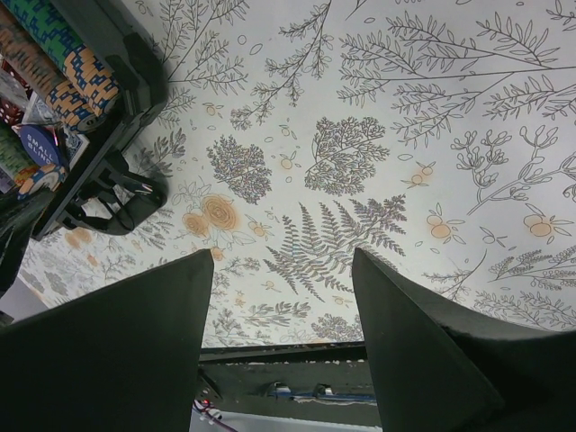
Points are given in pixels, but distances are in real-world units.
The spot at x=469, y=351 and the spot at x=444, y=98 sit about 17.9 centimeters from each other.
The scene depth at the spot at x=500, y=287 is 25.1 centimeters.
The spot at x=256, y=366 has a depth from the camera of 47.2 centimeters.
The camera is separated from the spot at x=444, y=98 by 20.0 centimeters.
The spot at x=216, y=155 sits 29.7 centimeters from the camera.
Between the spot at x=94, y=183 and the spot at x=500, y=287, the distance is 35.8 centimeters.
